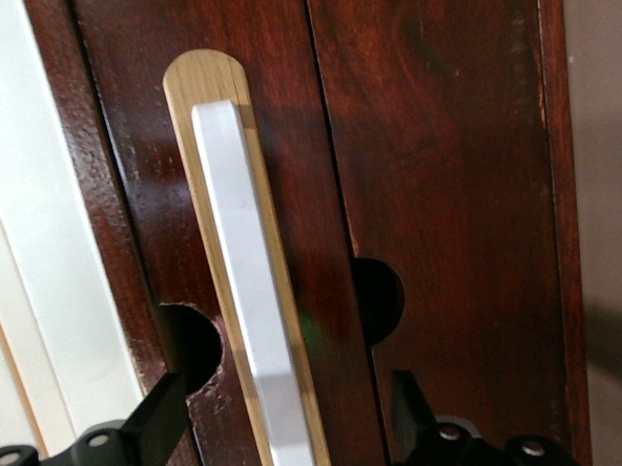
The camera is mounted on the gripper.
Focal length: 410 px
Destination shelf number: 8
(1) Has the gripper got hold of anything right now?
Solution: No, its black fingers are apart and don't appear to be holding anything.
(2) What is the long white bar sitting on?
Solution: The white bar is on a pale wood strip with a rounded top.
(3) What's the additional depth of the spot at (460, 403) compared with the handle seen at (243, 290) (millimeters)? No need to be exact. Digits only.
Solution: 60
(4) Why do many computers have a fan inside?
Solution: The fan moves air to keep parts like the processor from overheating.
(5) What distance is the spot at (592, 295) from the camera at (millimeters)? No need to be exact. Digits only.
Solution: 183
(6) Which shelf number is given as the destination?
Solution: Shelf 8
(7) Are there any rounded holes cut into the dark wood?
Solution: Yes, there are.
